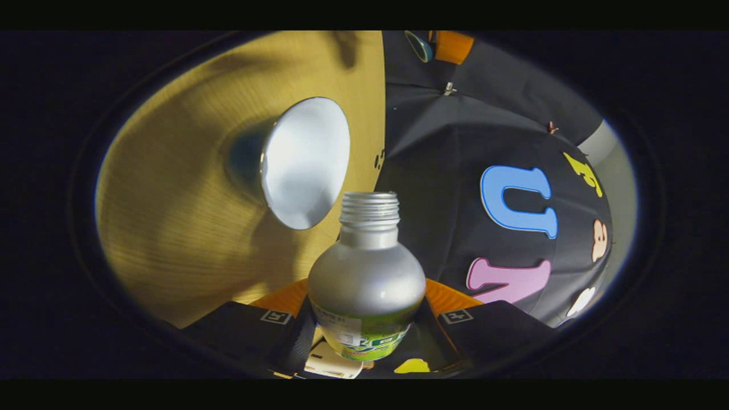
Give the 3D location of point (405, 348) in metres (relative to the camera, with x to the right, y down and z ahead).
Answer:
(0.116, 0.375, 0.377)

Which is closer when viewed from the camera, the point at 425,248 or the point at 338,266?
the point at 338,266

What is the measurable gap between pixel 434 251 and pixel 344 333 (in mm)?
535

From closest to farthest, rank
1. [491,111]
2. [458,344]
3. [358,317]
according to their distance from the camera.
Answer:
[458,344], [358,317], [491,111]

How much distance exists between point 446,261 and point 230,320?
0.597 m

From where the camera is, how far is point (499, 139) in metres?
0.505

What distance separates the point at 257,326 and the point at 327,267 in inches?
2.02

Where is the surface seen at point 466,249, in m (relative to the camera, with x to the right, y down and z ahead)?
(0.338, 0.095, 0.528)

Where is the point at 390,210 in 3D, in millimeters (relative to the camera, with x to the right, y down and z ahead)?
(15, -7, 93)

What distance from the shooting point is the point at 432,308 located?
0.290ft

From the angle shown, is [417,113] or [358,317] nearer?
[358,317]

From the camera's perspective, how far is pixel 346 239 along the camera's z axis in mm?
97

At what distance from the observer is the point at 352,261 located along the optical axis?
0.090 metres

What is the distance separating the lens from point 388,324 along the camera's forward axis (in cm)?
8.7

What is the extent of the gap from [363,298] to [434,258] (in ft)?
1.770

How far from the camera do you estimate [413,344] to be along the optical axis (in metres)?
0.373

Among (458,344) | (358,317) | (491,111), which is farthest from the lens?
(491,111)

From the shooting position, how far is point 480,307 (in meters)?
0.076

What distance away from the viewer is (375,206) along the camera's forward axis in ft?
0.295

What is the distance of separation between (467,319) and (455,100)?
850 mm

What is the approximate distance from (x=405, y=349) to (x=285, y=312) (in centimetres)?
46.7

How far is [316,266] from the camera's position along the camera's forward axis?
0.325 ft

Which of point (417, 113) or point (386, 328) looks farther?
point (417, 113)
